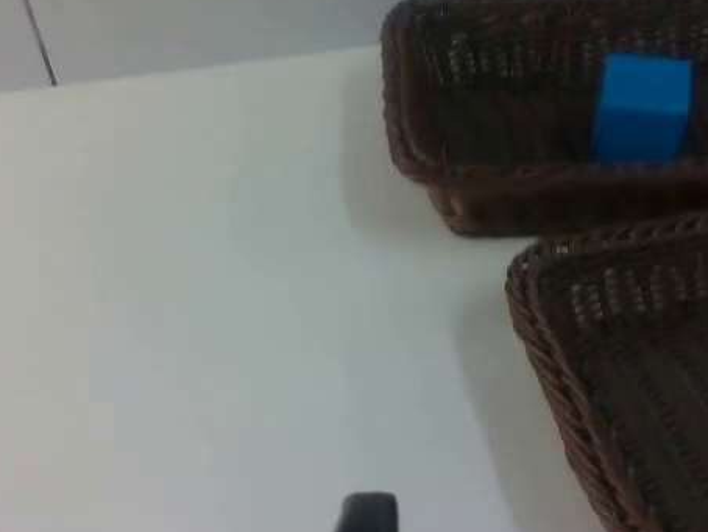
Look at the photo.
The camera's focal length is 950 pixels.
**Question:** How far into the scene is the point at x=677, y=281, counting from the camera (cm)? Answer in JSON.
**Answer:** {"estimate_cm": 50.2}

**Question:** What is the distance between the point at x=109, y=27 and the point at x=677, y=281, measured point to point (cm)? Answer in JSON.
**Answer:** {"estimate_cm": 42.3}

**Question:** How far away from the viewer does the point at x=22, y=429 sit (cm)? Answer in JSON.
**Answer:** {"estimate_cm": 49.4}

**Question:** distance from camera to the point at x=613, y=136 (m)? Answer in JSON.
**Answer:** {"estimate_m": 0.568}

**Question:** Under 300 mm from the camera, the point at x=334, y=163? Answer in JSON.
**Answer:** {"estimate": false}

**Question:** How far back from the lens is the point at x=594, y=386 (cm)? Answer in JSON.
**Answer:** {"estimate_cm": 48.1}

